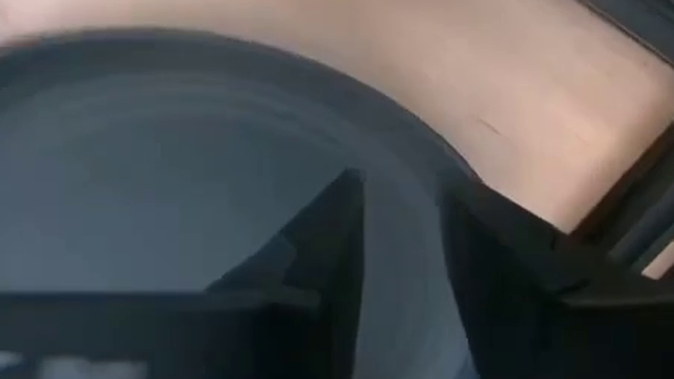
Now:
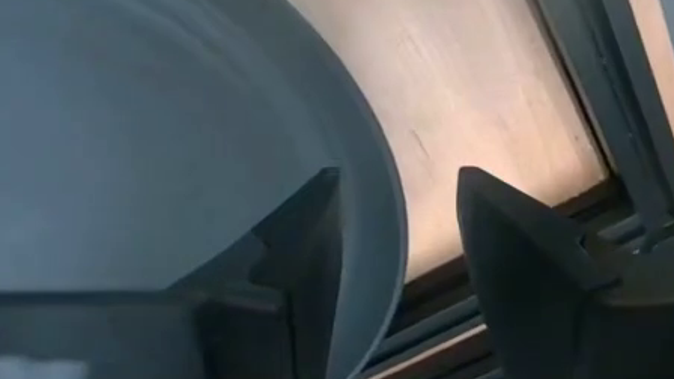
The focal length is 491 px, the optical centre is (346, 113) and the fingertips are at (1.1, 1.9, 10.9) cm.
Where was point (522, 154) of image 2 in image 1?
[601, 104]
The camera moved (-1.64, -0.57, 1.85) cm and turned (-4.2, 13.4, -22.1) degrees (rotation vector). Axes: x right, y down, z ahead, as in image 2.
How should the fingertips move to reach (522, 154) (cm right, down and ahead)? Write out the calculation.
Match in image 1: (601, 104)
Lens distortion: small
Without the rotation = (601, 104) rotated by (4.2, -13.4, 22.1) degrees = (464, 139)
Shift in x = 464 − 522 = -58 px
Pixels from centre = 464 − 346 = 118 px
Depth = (focal length × move right − pixels from centre × move ahead) / shift = (491 × (-1.64) − 118 × 1.85) / (-58) = (-805.24 − 218.3) / (-58) = -1023.54 / (-58) = 17.6 cm
Right of the camera = (x − centre x) × depth / focal length = (522 − 346) × 17.6 / 491 = 6.3 cm
Down from the camera = (y − centre y) × depth / focal length = (154 − 113) × 17.6 / 491 = 1.5 cm
From the fingertips = (right, down, depth) − fingertips = (6.3, 1.5, 17.6) − (1.1, 1.9, 10.9) = (5.2, -0.4, 6.7) cm
Between the fingers? no
